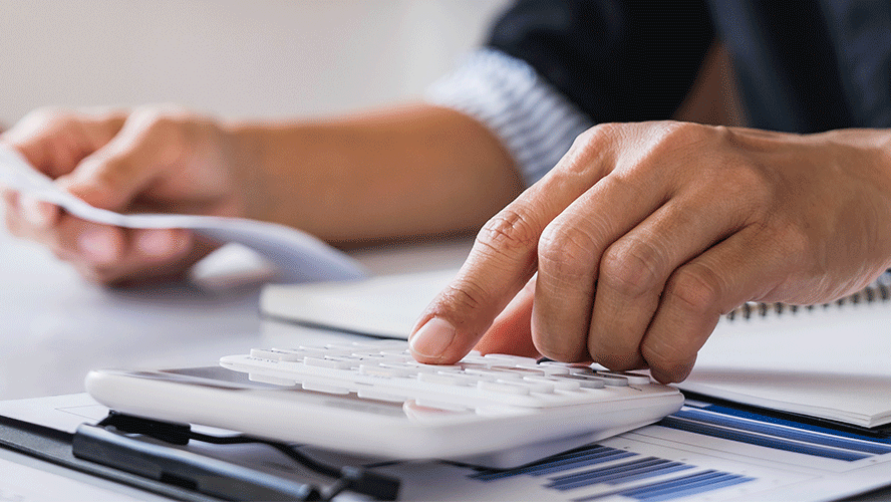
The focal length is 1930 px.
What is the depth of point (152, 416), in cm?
58.0
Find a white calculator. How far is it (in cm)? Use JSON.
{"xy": [394, 400], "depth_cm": 56.3}
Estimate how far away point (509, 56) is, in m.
1.226
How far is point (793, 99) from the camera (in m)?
1.086
